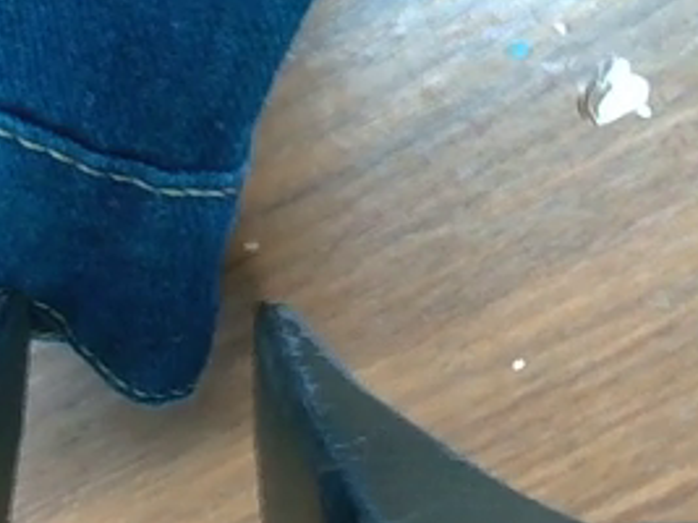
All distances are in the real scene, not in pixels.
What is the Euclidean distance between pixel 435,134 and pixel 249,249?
Looks like 1.3 inches.
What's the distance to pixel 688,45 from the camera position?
About 5.8 inches.
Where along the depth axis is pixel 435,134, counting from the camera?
5.8 inches or so.
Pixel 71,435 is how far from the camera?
The depth is 6.5 inches.
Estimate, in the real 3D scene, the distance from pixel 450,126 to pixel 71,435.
3.1 inches
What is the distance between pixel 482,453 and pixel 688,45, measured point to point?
~2.9 inches
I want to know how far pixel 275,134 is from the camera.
Its depth is about 5.7 inches.
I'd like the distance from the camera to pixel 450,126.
Pixel 450,126 sits about 5.8 inches away.
